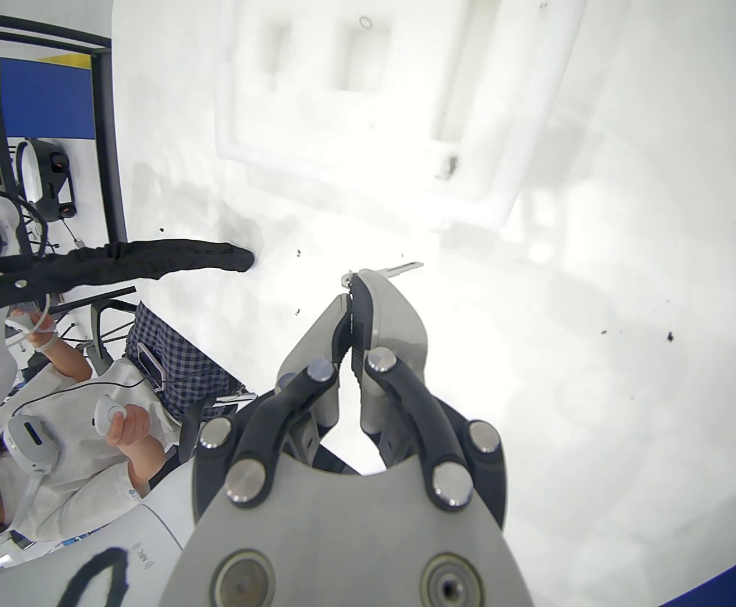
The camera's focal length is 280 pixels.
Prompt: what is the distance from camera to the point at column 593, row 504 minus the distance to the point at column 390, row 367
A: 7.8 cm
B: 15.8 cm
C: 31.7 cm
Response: B

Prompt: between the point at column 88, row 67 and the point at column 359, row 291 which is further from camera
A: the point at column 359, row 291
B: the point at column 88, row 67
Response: B

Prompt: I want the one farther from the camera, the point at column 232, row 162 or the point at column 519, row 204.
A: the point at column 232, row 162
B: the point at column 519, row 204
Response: A

